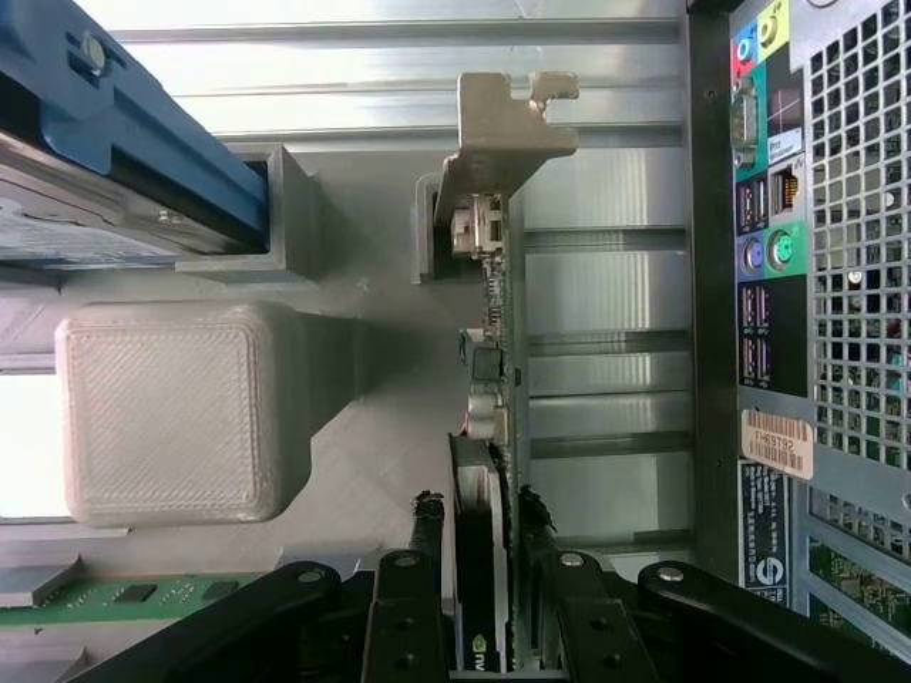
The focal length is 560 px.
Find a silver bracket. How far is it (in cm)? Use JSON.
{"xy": [507, 141], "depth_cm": 8.8}
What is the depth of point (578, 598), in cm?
8.9
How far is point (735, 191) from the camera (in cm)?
19.6
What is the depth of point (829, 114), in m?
0.151
